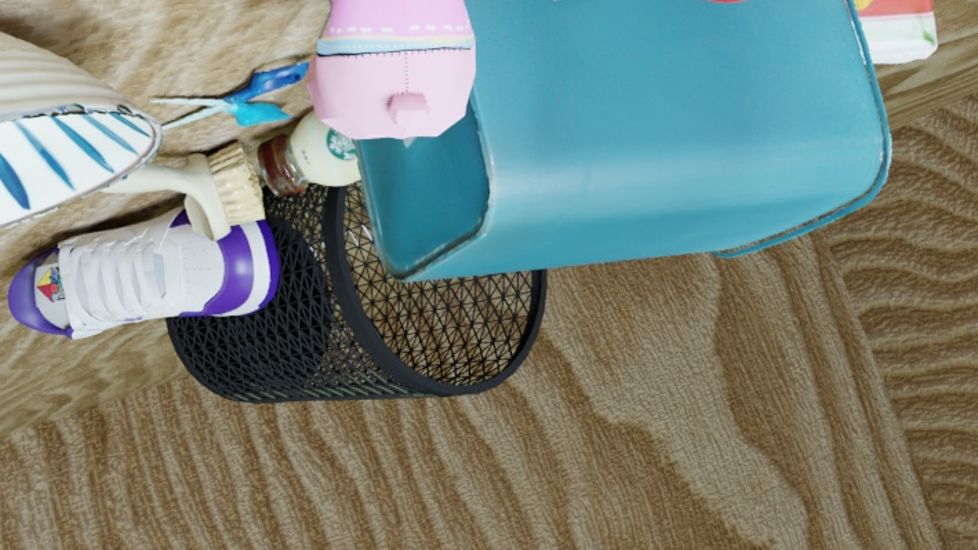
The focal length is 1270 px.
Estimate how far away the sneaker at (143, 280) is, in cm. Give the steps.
Opposite edges: (8, 292), (278, 253)
Actual size parallel to the image plane ≈ 19.7 cm
Size in pixels = √((278 - 8)² + (292 - 253)²) = 273 px
Depth = focal length · actual size / size in pixels = 1270 · 19.7 / 273 = 91.6 cm
